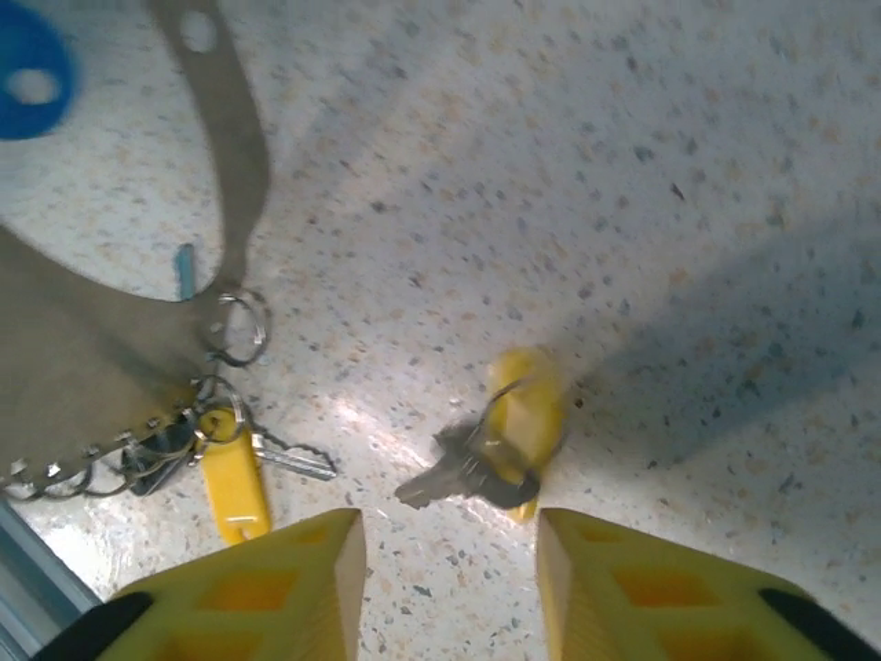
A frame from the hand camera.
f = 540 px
Input: From the camera's view, which side of the yellow tag at 234,482 should I push, left or right, to slide it toward the single yellow key at 516,427?
Output: left
Input: Which half of the frame is the worse place to drop a tool that must not touch the yellow tag at 234,482, right or left?
Output: left
